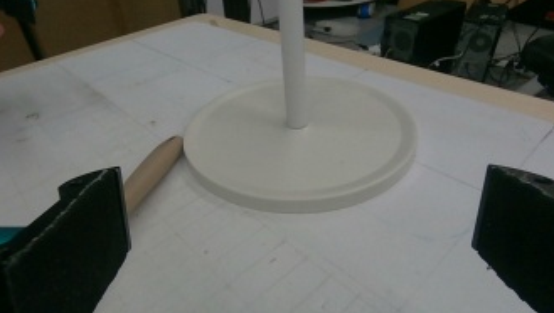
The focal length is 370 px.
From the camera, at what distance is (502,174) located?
82mm

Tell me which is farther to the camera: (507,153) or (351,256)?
(507,153)

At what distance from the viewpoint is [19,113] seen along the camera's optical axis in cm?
42.5

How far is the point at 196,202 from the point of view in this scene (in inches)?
10.85

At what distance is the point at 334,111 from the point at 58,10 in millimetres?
1821

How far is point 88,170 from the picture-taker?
0.318 meters

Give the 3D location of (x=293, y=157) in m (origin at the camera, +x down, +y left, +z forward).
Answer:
(0.001, -0.013, 0.297)

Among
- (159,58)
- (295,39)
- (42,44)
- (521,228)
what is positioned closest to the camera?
(521,228)

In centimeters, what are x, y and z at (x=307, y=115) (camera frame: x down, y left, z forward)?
(-3.7, -2.7, 33.2)

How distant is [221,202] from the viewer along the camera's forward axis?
274 mm

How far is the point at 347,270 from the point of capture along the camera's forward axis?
0.219 metres

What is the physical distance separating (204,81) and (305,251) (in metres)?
0.300

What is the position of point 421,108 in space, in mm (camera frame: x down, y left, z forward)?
(-48, -144, 372)

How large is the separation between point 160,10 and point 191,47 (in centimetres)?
174.2

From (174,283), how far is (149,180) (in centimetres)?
8.8

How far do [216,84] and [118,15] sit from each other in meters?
1.768

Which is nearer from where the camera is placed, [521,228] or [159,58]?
[521,228]

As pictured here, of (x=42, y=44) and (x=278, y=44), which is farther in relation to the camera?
(x=42, y=44)

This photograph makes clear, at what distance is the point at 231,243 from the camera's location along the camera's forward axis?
9.46 inches

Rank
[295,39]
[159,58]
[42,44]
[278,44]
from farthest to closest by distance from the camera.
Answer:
[42,44], [278,44], [159,58], [295,39]

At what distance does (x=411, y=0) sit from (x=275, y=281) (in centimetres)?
301.1

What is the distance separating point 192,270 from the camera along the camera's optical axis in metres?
0.224

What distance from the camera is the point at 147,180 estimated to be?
0.890 feet
